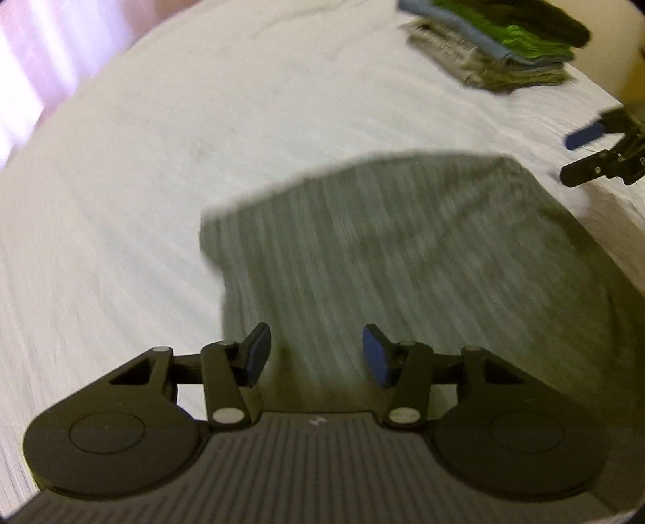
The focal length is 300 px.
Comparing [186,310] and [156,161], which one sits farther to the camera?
[156,161]

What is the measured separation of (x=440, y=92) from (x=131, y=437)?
0.463m

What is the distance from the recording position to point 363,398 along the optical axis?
18.8 centimetres

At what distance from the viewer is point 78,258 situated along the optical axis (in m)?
0.263

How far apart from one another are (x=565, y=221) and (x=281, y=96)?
1.260 feet

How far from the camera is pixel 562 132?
0.319 metres

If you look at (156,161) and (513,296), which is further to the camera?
(156,161)

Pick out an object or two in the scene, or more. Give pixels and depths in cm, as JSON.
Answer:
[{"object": "white ribbed bedspread", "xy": [161, 181], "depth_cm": 30.5}, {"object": "folded grey knit garment", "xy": [403, 258], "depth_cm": 23.8}]

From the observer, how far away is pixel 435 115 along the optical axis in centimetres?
33.1

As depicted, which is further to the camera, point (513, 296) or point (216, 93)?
point (216, 93)

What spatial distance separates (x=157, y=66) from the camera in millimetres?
474

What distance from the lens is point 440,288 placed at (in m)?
0.223

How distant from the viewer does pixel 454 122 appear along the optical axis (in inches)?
12.74

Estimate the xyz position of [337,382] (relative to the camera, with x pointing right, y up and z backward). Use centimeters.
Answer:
(1.1, -9.2, -19.4)

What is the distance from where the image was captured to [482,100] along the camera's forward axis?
351 mm

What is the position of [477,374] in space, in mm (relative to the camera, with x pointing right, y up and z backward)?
(45, -36, -72)

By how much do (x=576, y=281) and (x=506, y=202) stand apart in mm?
110

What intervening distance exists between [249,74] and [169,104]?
0.457ft
